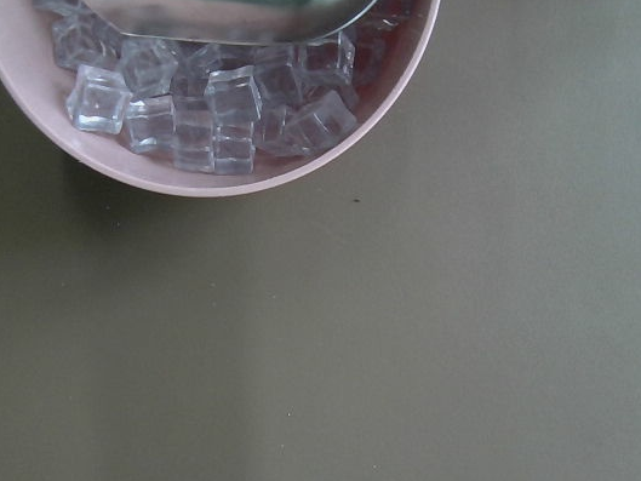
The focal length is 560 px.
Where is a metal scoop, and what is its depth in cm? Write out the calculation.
Position in the image: (238, 6)
Opposite edges: (89, 7), (370, 7)
Size in pixels = 370 - 89 = 281 px
Real size: about 12.8 cm
Depth = focal length * real size / size in pixels = 560 * 12.8 / 281 = 25.5 cm
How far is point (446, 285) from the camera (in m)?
0.330
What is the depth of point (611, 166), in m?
0.326
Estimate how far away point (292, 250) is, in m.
0.332
